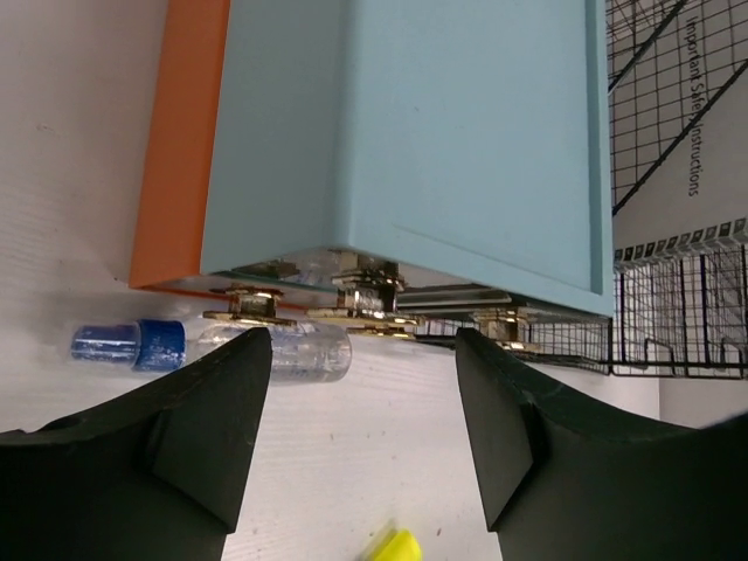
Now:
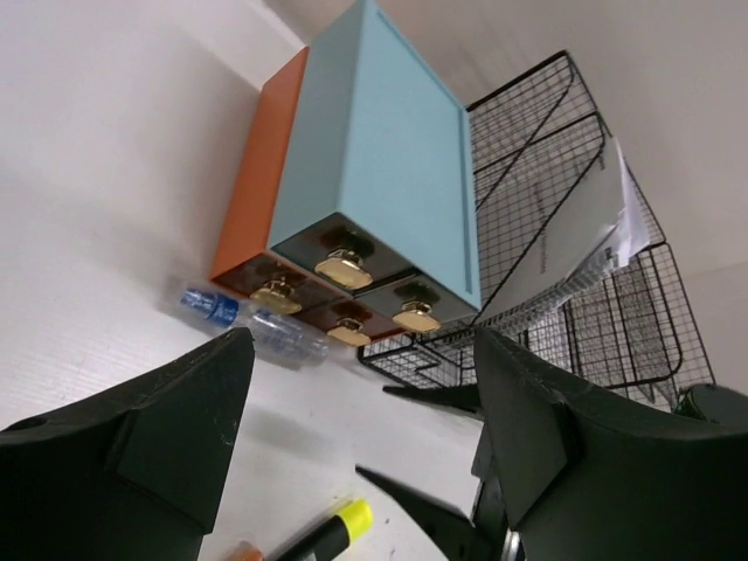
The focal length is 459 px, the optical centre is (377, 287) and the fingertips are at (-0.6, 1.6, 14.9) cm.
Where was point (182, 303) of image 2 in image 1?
[75, 356]
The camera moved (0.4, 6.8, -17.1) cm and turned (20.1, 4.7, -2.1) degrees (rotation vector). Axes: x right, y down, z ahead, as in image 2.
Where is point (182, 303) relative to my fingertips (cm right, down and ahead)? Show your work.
Same point in image 1: (75, 356)
Lens distortion: small
Without the rotation = (75, 356) rotated by (-20.1, -4.7, 2.1) degrees = (-32, 534)
Shift in y = 534 - 303 = 231 px
Pixels from centre = 534 - 287 = 247 px
Depth = (focal length * move down - pixels from centre * move ahead) / shift = (459 * 6.8 - 247 * (-17.1)) / 231 = (3121.2 - (-4223.7)) / 231 = 7344.9 / 231 = 31.8 cm
Right of the camera = (x - centre x) * depth / focal length = (182 - 377) * 31.8 / 459 = -13.5 cm
Down from the camera = (y - centre y) * depth / focal length = (303 - 287) * 31.8 / 459 = 1.1 cm
From the fingertips = (right, down, depth) - fingertips = (-13.5, 1.1, 31.8) - (-0.6, 1.6, 14.9) = (-12.9, -0.5, 16.9) cm
Is that point where the fingertips would close? no
